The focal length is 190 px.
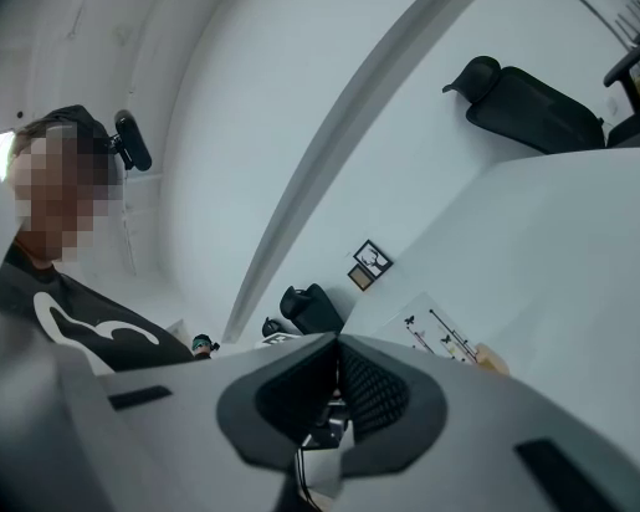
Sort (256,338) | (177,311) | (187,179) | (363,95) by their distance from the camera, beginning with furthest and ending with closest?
(177,311)
(256,338)
(187,179)
(363,95)

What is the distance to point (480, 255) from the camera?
1.120ft

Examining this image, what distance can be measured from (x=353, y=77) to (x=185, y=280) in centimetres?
257.9

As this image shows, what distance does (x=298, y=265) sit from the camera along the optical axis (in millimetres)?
1307

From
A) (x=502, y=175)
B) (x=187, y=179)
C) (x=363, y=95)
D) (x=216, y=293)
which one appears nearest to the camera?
(x=502, y=175)

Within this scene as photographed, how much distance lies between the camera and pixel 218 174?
120.8 centimetres

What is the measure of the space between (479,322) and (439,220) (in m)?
0.646

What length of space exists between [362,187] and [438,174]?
379 mm

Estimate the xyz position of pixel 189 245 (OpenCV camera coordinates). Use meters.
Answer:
(-1.331, -0.094, 1.761)

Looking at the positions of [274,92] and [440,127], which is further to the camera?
[274,92]

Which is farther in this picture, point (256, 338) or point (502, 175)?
point (256, 338)

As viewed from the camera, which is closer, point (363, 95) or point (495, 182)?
point (495, 182)

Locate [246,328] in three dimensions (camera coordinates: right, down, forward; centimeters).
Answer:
(-83.5, 81.4, 203.0)

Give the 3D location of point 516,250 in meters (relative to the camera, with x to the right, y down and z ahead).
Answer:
(0.361, -0.006, 0.237)

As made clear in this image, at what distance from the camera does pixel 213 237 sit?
148.4 cm

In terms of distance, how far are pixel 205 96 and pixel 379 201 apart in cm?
148.5

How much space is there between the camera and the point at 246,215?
1196mm

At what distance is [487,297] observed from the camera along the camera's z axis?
25.5 centimetres

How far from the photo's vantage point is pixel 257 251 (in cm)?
128.9

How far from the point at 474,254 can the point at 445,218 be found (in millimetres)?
421

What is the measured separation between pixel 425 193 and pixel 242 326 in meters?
2.179

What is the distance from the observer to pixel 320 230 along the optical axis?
1.121 m

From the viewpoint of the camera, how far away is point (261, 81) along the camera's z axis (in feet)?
2.659
